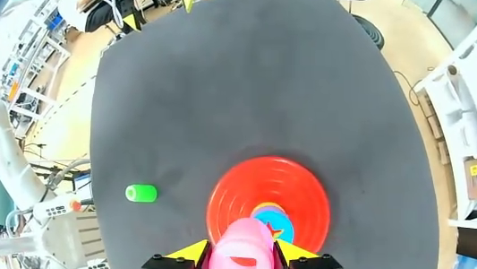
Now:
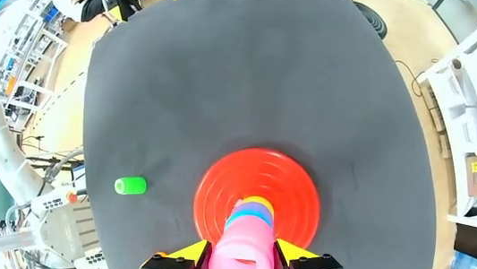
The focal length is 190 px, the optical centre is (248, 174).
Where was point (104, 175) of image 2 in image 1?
[112, 182]
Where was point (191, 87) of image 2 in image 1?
[202, 98]
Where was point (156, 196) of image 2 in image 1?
[167, 204]
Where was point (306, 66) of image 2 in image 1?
[311, 78]
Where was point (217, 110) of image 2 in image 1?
[227, 121]
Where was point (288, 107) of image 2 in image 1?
[296, 117]
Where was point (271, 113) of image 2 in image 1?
[280, 123]
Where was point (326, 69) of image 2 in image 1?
[330, 81]
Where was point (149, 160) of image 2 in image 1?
[160, 169]
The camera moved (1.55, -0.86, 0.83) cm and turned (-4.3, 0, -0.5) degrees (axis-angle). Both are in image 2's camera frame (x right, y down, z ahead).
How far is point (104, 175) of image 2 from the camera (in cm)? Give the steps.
Same point in image 1: (112, 182)
Lens distortion: too large to triangulate
Depth by eye: about 29.4 cm
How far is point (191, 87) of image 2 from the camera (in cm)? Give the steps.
Same point in image 1: (202, 98)
Lens distortion: too large to triangulate
Depth by eye: about 27.4 cm
